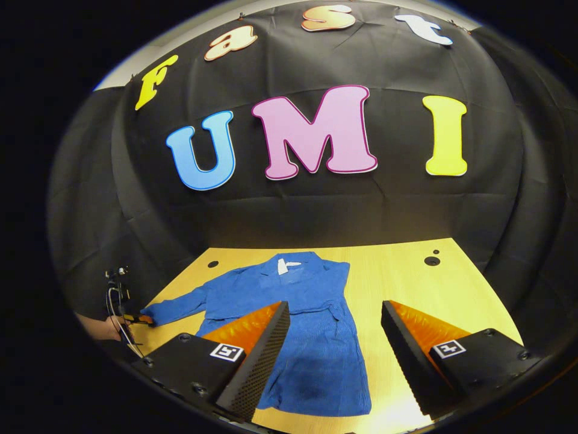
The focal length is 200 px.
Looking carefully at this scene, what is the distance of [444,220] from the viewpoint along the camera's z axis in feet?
1.81

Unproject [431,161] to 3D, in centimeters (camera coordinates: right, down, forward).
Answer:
(44.3, -21.1, 46.4)

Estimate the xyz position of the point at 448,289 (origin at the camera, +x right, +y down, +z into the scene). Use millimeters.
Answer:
(426, 228, 358)

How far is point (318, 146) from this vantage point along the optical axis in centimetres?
55.0

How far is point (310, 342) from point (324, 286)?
0.684 feet

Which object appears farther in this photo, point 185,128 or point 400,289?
point 185,128

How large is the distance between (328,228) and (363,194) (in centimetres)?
19.9

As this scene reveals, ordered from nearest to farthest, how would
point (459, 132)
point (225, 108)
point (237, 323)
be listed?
point (237, 323) → point (459, 132) → point (225, 108)

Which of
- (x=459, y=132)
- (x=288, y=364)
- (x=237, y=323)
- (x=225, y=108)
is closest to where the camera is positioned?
(x=237, y=323)

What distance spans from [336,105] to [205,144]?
49.8cm

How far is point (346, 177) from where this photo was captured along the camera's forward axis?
58.1cm

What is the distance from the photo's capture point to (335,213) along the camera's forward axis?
0.66 metres

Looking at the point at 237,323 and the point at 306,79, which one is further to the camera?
the point at 306,79

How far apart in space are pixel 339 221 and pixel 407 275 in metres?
0.32

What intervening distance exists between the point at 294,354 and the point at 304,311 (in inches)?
5.36

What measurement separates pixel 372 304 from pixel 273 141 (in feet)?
2.03

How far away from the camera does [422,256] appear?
21.19 inches

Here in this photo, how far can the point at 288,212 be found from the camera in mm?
712

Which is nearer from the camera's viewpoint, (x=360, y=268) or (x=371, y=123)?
(x=371, y=123)

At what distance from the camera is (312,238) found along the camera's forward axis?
74.8 centimetres

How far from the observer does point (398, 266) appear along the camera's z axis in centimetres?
53.2

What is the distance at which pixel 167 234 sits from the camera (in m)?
0.92

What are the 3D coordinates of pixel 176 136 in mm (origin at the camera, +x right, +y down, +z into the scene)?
(-499, -379, 647)
